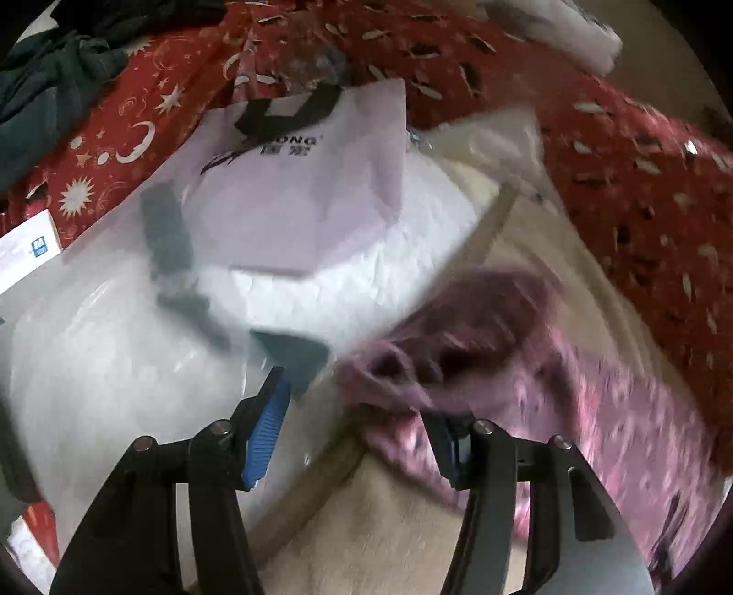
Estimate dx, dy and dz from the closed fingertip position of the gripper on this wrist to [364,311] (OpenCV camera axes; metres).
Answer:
(0.006, -0.028, 0.030)

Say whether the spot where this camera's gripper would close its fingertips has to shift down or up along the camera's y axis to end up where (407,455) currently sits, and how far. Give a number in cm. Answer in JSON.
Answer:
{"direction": "down", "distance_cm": 3.1}

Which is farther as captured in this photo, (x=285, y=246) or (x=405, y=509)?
(x=285, y=246)

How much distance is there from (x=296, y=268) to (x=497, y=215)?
0.580ft

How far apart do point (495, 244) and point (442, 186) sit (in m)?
0.080

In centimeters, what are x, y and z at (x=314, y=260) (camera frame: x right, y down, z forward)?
(-2.5, -2.4, 17.3)

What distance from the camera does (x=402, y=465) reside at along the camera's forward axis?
0.338 feet

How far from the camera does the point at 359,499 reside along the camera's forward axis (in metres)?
0.096

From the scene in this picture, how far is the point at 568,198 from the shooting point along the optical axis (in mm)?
252

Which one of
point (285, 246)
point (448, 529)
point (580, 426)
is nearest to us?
point (448, 529)

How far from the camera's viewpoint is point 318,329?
0.495ft

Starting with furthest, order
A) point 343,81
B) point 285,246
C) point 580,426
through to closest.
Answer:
point 343,81 > point 285,246 > point 580,426

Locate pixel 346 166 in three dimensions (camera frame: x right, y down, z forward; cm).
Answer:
(-0.7, -11.0, 21.6)

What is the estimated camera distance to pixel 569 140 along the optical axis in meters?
0.211

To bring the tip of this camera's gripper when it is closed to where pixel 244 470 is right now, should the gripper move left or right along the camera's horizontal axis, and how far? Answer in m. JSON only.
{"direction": "left", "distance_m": 0.029}

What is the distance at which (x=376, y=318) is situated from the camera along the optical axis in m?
0.159

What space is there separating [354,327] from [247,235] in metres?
0.094

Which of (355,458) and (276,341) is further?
(276,341)

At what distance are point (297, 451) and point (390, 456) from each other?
42mm

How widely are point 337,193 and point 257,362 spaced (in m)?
0.135

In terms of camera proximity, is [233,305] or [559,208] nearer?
[233,305]

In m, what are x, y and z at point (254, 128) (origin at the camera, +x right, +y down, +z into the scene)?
(-0.107, -0.182, 0.248)

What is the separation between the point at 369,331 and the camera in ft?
0.505

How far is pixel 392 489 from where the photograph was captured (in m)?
0.099

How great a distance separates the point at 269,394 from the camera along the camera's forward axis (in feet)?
0.306

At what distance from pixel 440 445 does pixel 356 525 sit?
5.3cm

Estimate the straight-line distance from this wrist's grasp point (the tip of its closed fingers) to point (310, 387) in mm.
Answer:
23
